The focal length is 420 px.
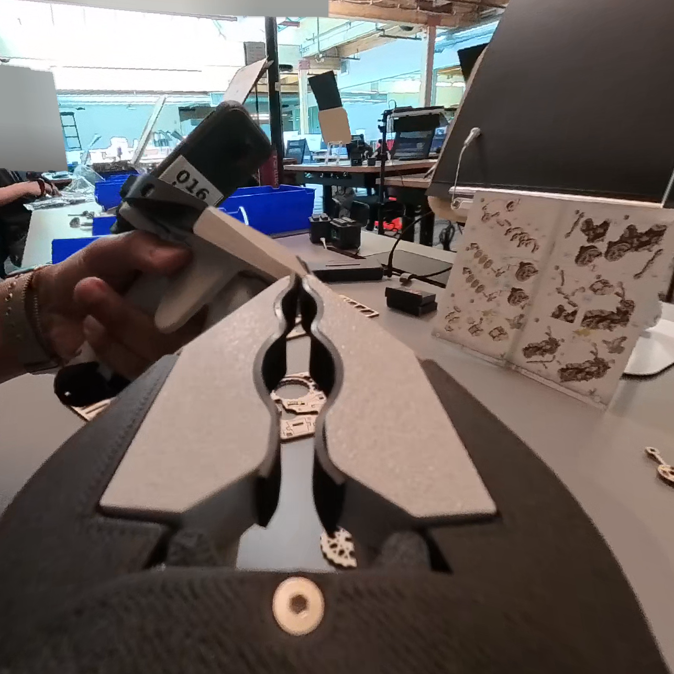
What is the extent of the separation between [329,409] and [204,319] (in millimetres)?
149

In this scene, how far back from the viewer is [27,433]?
335mm

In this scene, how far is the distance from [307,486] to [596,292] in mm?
290

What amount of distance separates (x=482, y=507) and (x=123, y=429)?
6.2 cm

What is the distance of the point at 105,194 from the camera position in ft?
5.03

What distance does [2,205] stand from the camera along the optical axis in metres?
1.91

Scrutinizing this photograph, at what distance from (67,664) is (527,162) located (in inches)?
20.05

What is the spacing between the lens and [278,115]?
172.4cm

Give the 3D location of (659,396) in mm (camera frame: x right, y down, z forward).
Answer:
(272, 48, 389)

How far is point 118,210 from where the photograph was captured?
0.24m

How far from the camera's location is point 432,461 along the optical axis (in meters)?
0.07

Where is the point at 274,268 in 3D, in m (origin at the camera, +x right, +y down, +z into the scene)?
(-0.025, -0.028, 0.164)

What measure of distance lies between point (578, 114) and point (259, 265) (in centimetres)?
40.6

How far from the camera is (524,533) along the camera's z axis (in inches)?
2.59

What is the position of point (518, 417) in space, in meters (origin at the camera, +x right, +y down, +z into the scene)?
(0.144, 0.063, 0.360)

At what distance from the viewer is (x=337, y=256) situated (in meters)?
0.85

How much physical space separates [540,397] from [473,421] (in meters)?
0.34

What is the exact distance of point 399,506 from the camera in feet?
0.22
